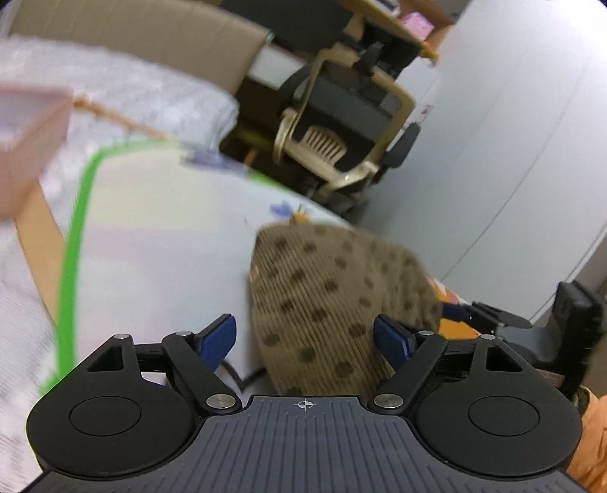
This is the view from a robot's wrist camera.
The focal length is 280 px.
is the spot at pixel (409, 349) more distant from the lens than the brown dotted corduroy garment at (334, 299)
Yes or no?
No.
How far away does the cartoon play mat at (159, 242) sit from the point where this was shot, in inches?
8.4 in.
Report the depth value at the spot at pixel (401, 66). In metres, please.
0.898 m.
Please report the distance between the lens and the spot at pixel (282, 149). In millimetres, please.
1179 mm.
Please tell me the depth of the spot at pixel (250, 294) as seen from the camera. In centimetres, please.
22.7 cm.
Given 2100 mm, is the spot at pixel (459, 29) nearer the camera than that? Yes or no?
Yes.
